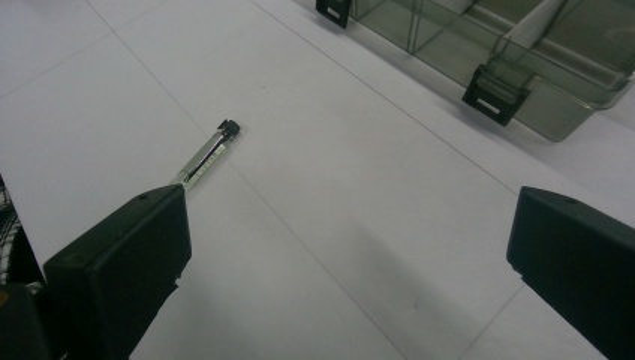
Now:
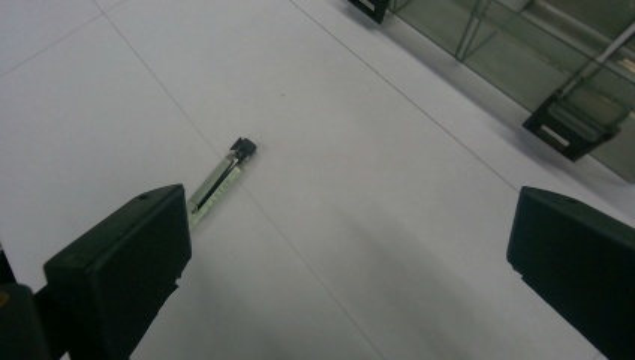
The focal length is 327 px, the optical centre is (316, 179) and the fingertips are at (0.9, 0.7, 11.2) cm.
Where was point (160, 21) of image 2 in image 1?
[162, 36]
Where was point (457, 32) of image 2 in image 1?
[405, 29]
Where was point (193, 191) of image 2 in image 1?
[185, 163]
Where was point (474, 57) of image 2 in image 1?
[423, 51]
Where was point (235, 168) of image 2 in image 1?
[221, 144]
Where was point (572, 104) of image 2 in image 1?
[492, 74]
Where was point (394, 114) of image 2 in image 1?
[357, 99]
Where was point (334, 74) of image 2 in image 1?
[307, 69]
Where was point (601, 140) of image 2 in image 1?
[518, 102]
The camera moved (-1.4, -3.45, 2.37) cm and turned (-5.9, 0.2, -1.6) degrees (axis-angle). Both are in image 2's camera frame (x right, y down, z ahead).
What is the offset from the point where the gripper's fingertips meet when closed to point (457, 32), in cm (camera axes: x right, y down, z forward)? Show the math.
Match in image 1: (405, 29)
Lens distortion: small
Without the rotation = (405, 29) rotated by (5.9, -0.2, 1.6) degrees = (413, -11)
Parallax in x = 413 - 457 = -44 px
Pixels from centre = 413 - 316 = 97 px
Depth = (focal length * move right - pixels from centre * move ahead) / parallax = (327 * (-1.4) - 97 * 2.37) / (-44) = (-457.8 - 229.89) / (-44) = -687.69 / (-44) = 15.6 cm
Right of the camera = (x - centre x) * depth / focal length = (457 - 316) * 15.6 / 327 = 6.7 cm
Down from the camera = (y - centre y) * depth / focal length = (32 - 179) * 15.6 / 327 = -7.0 cm
From the fingertips = (right, down, depth) - fingertips = (6.7, -7.0, 15.6) - (0.9, 0.7, 11.2) = (5.8, -7.7, 4.4) cm
Would the fingertips close on that exact spot? no
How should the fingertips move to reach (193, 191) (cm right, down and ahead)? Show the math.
Match in image 1: (185, 163)
Lens distortion: small
Without the rotation = (185, 163) rotated by (5.9, -0.2, 1.6) degrees = (183, 125)
Parallax in y = 125 - 191 = -66 px
Pixels from centre = 125 - 179 = -54 px
Depth = (focal length * move down - pixels from centre * move ahead) / parallax = (327 * (-3.45) - (-54) * 2.37) / (-66) = (-1128.15 - (-127.98)) / (-66) = -1000.17 / (-66) = 15.2 cm
Right of the camera = (x - centre x) * depth / focal length = (193 - 316) * 15.2 / 327 = -5.7 cm
Down from the camera = (y - centre y) * depth / focal length = (191 - 179) * 15.2 / 327 = 0.6 cm
From the fingertips = (right, down, depth) - fingertips = (-5.7, 0.6, 15.2) - (0.9, 0.7, 11.2) = (-6.6, -0.1, 4.0) cm
Would the fingertips close on that exact spot? no
